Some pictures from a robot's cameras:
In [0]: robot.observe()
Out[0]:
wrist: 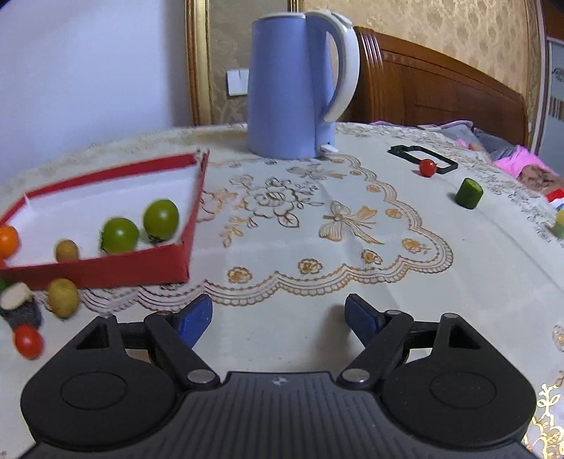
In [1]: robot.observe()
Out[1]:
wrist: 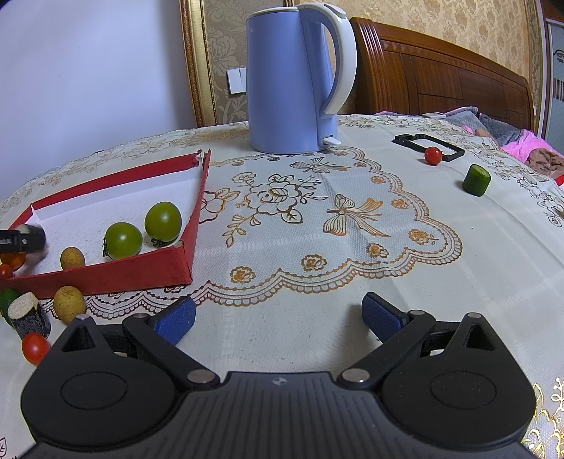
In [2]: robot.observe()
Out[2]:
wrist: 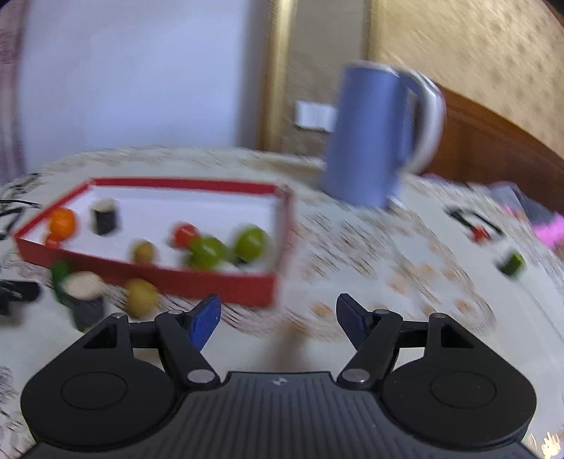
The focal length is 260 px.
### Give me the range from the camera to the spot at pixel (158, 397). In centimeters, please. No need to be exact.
That's 5cm.

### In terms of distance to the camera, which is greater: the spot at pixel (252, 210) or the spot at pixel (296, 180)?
The farther one is the spot at pixel (296, 180).

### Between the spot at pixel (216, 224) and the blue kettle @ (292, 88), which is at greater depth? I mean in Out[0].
Looks like the blue kettle @ (292, 88).

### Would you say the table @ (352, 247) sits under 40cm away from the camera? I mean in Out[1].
Yes.

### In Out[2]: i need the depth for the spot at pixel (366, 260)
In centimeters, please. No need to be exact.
I'd say 27cm.

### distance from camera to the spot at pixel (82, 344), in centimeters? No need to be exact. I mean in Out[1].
About 7cm from the camera.

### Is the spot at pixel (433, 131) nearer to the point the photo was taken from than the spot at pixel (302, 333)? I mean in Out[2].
No.

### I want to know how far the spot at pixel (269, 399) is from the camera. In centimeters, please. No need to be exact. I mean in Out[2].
It's about 5cm away.

